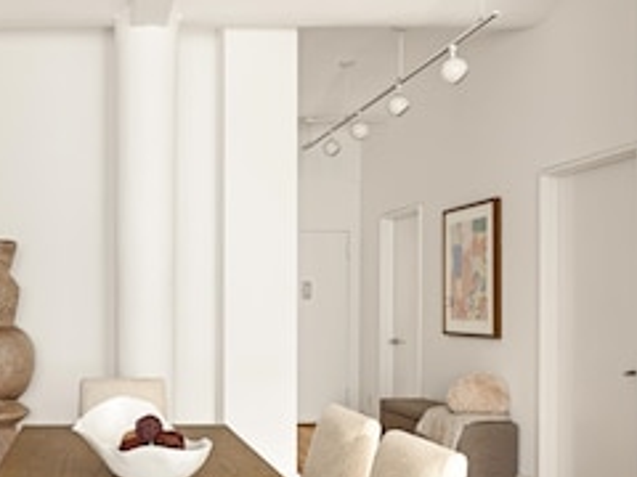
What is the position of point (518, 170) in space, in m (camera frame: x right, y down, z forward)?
(1.18, -0.40, 6.21)

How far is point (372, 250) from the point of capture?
864 centimetres

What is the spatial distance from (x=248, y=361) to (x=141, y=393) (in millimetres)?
1825

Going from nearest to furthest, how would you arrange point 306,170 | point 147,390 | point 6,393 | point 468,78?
point 147,390 → point 6,393 → point 468,78 → point 306,170

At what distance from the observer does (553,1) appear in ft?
19.0

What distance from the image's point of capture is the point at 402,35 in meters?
6.54

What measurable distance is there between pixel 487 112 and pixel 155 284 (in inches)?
103

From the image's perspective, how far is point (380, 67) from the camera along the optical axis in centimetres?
739

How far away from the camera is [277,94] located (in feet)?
19.5

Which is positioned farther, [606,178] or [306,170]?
[306,170]

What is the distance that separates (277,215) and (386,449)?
3360 millimetres

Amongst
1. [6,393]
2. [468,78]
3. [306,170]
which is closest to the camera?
[6,393]

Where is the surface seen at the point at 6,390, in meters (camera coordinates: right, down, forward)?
(-1.84, 0.91, 5.30)

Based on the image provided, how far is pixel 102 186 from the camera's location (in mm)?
5929

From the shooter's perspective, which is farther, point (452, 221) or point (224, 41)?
point (452, 221)

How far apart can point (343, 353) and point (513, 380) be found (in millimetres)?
3024

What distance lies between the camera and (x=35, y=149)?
5850 millimetres

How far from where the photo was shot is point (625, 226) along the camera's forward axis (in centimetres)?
534

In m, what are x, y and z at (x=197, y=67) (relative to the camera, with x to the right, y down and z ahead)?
(-0.78, -1.09, 6.01)

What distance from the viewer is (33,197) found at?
5.82 metres

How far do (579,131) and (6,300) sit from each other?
3356 mm

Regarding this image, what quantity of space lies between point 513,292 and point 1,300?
10.5 ft
